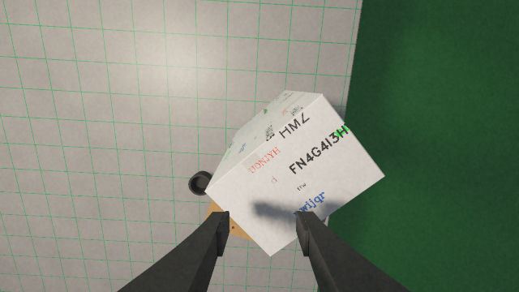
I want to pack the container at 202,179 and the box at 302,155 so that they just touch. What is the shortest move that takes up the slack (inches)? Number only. 3.4
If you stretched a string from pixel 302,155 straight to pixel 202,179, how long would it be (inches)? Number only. 10.9
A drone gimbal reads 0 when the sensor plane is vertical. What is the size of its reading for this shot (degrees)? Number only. 75
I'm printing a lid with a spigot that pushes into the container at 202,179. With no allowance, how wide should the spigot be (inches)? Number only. 1.3
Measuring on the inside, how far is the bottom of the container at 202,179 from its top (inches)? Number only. 0.7
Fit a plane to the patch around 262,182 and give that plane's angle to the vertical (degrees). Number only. 90
